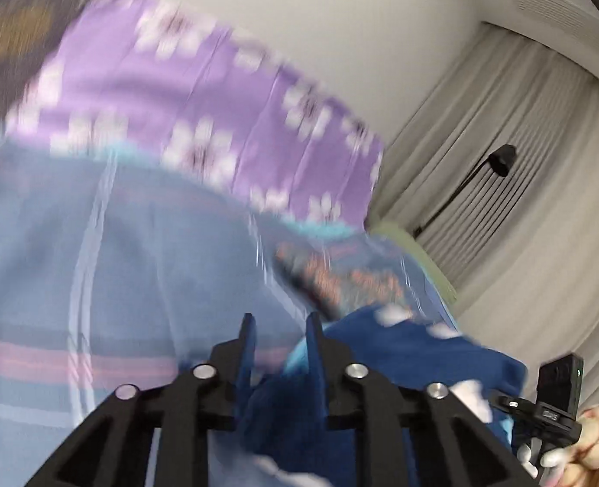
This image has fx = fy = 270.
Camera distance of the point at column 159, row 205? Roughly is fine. About 43 centimetres
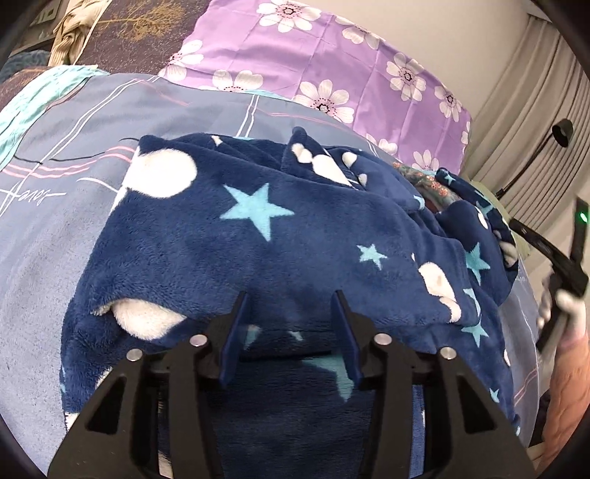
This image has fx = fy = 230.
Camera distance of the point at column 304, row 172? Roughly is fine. About 21 centimetres
